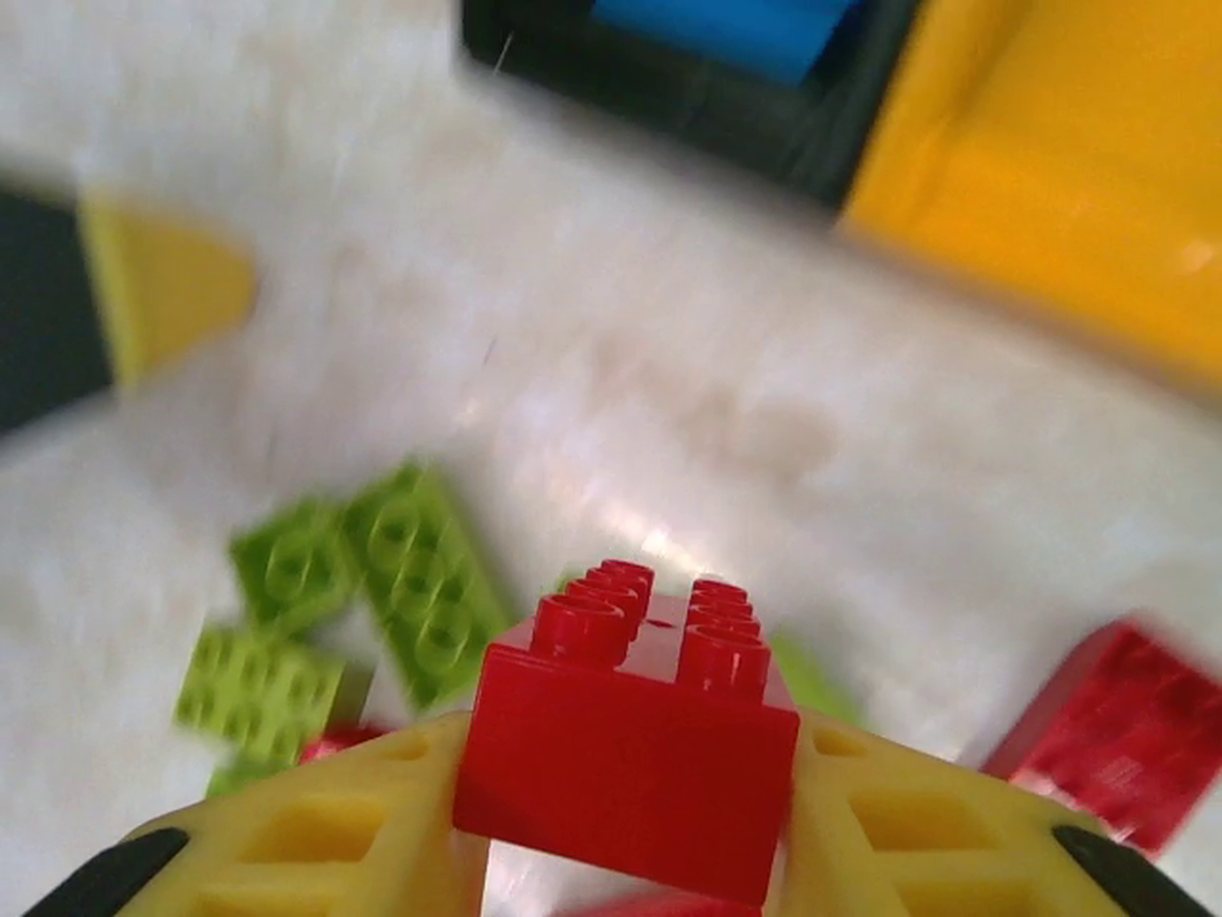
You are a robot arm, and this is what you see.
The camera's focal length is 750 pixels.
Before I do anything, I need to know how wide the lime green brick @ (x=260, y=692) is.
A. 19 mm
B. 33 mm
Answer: B
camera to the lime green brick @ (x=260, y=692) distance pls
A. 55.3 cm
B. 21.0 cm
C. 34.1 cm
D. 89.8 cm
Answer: B
